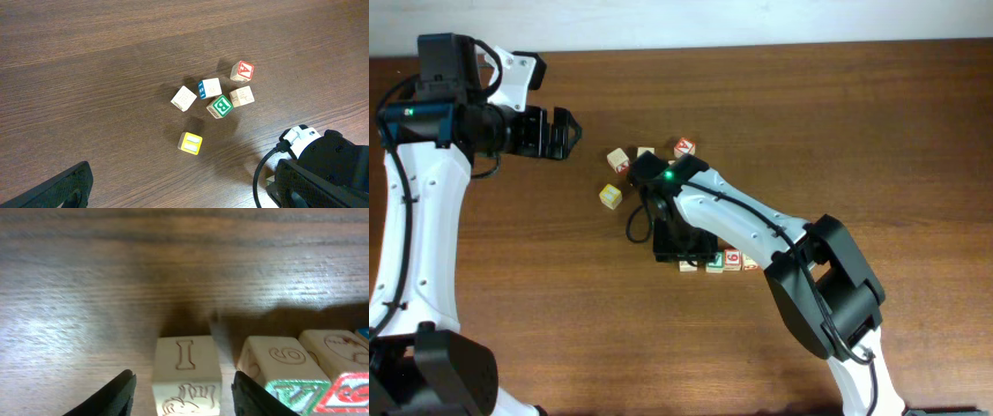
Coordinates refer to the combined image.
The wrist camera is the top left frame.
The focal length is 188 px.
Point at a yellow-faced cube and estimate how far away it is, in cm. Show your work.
Pixel: (190, 143)
Endpoints: (180, 140), (200, 146)
Size in pixels = sqrt((200 - 180)^2 + (146 - 140)^2) = 21 px
Actual size ≈ 3.5 cm
Depth = focal length * actual size / size in pixels = 188 * 3.5 / 21 = 31.3 cm
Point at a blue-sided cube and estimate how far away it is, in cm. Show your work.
Pixel: (210, 88)
Endpoints: (198, 90), (220, 85)
Size in pixels = sqrt((220 - 198)^2 + (90 - 85)^2) = 23 px
Actual size ≈ 4.0 cm
Depth = focal length * actual size / size in pixels = 188 * 4.0 / 23 = 32.7 cm
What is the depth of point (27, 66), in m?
0.30
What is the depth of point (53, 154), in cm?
28.6
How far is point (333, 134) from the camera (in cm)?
16.8
